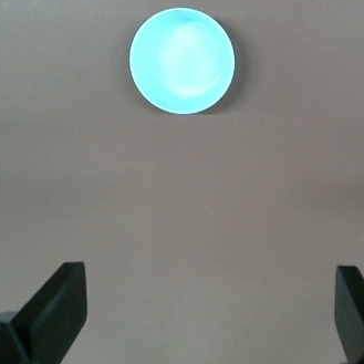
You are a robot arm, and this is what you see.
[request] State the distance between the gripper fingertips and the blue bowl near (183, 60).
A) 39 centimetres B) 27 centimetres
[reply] A) 39 centimetres
